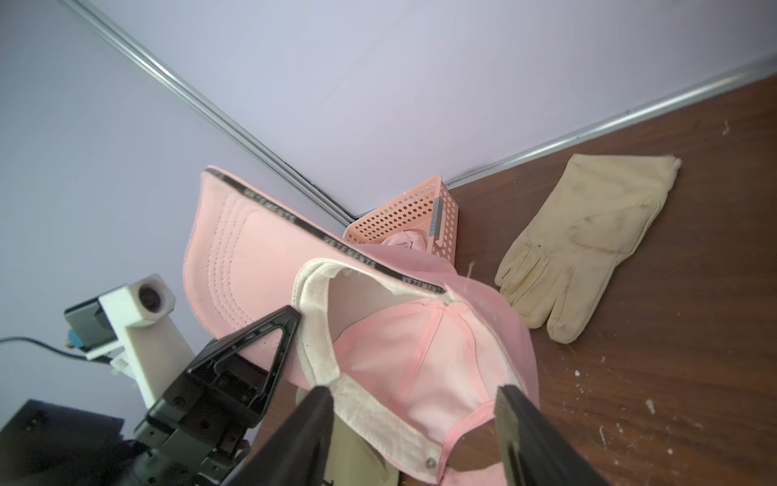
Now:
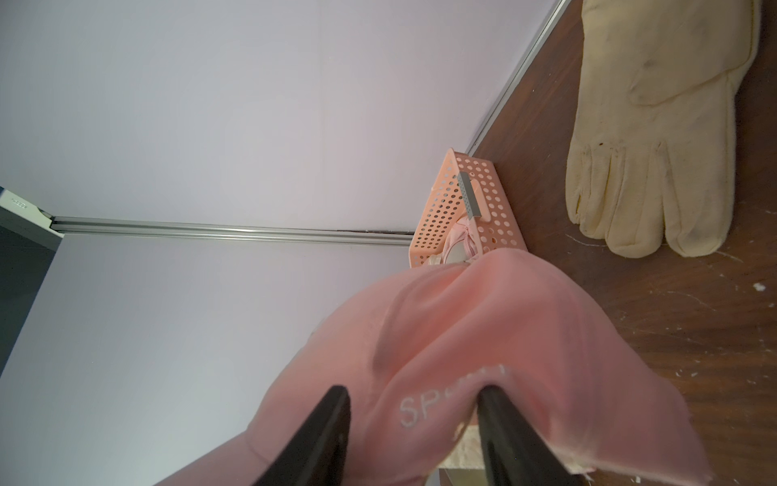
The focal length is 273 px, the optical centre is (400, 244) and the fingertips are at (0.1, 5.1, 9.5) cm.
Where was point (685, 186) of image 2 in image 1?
[571, 299]
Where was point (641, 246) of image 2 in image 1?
[530, 321]
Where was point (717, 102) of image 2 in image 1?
[607, 264]
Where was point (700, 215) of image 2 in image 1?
[571, 319]
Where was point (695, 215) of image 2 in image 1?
[568, 318]
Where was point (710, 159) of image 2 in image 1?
[589, 291]
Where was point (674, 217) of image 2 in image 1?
[557, 313]
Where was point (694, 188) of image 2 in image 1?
[574, 303]
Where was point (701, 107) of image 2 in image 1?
[599, 261]
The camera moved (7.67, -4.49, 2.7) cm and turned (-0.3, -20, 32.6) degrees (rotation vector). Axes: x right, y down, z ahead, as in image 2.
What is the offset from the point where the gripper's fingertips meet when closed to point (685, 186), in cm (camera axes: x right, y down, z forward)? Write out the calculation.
Match in image 1: (571, 299)
Lens distortion: small, but non-square pixels can throw off triangulation
Depth: about 19.7 cm
Right of the camera: about 20.7 cm
Down from the camera: about -3.9 cm
Offset = (right, down, depth) - fingertips = (20.7, -3.9, 19.7) - (0.1, 5.1, 9.5) = (20.6, -9.0, 10.2) cm
Between the fingers? no
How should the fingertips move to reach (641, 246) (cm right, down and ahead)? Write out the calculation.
Match in image 1: (530, 321)
Lens distortion: small, but non-square pixels can throw off triangulation
Depth: about 22.6 cm
Right of the camera = (x - centre x) * depth / focal length = (641 - 400) * 22.6 / 273 = 20.0 cm
Down from the camera = (y - centre y) * depth / focal length = (246 - 244) * 22.6 / 273 = 0.2 cm
Offset = (right, down, depth) - fingertips = (20.0, 0.2, 22.6) - (0.1, 5.1, 9.5) = (19.9, -4.9, 13.1) cm
Between the fingers? no
